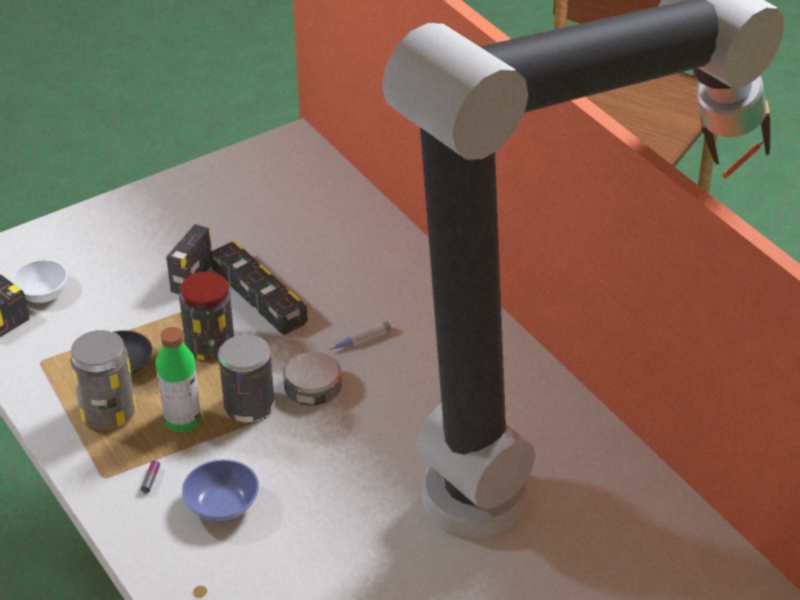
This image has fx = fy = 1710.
Give me the longest visible dimension of the jar at x=102, y=379. Report lengths in centimeters. Leave out the unit. 14
The jar at x=102, y=379: how wide, in centimeters? Leave out the unit. 8
Tell me how far into the scene the bottle at x=177, y=382 sits, measured from the camera. Report lengths in centimeters. Leave out the unit. 238
How wide is the bottle at x=177, y=382 from the gripper's point of view, in centimeters? Leave out the unit. 5
For my lab report, what is the width of the bowl at x=41, y=279, in centimeters? Leave out the unit. 7
Camera distance of the jar at x=102, y=379, in centimeters? Leave out the unit. 238
